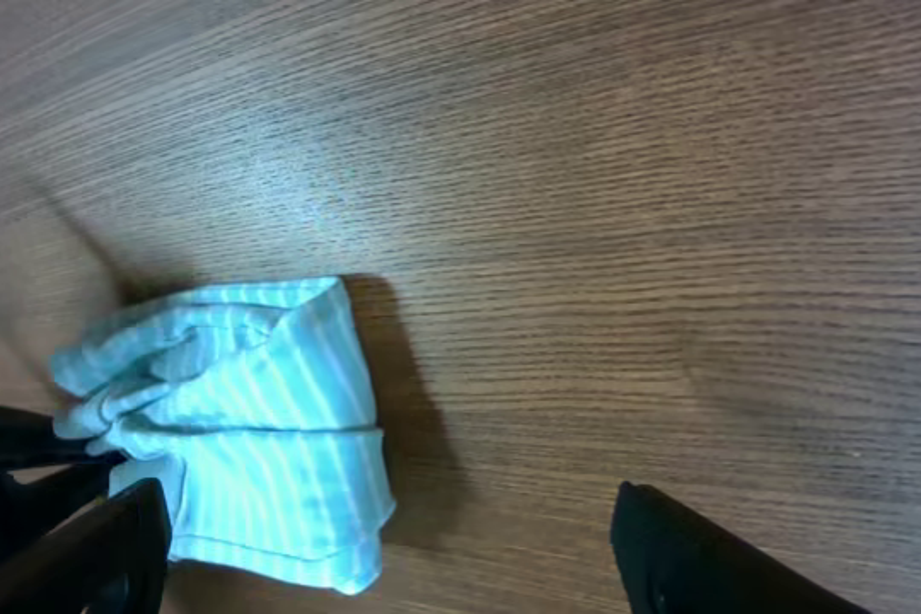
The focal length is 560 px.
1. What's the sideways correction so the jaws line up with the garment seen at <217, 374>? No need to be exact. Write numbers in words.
left seven centimetres
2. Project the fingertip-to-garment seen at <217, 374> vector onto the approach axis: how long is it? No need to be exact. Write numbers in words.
ten centimetres
